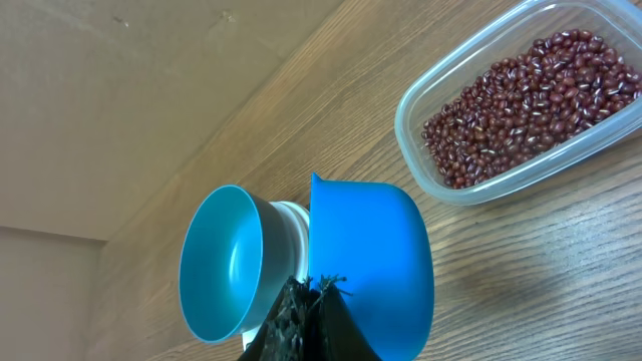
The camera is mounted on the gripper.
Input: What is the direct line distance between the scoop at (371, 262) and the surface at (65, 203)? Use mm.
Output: I'd say 905 mm.
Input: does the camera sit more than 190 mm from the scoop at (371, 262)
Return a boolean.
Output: false
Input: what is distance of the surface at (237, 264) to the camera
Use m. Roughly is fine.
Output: Approximately 0.43 m.
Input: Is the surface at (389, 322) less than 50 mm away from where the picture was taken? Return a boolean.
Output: false
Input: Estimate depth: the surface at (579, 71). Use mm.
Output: Somewhere near 220 mm.
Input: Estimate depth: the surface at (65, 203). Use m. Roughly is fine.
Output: I'd estimate 0.77 m.
